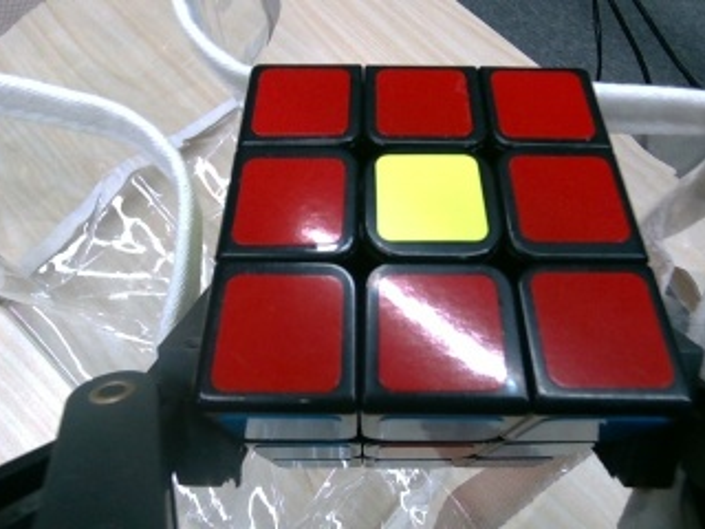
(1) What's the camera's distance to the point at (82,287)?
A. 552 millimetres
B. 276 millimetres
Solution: B. 276 millimetres
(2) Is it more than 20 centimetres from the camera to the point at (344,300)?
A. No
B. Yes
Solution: A. No
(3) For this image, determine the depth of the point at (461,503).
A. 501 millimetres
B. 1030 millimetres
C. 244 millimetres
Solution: C. 244 millimetres
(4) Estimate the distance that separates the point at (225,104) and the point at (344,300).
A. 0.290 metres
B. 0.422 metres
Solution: A. 0.290 metres
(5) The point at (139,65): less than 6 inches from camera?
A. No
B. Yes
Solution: A. No
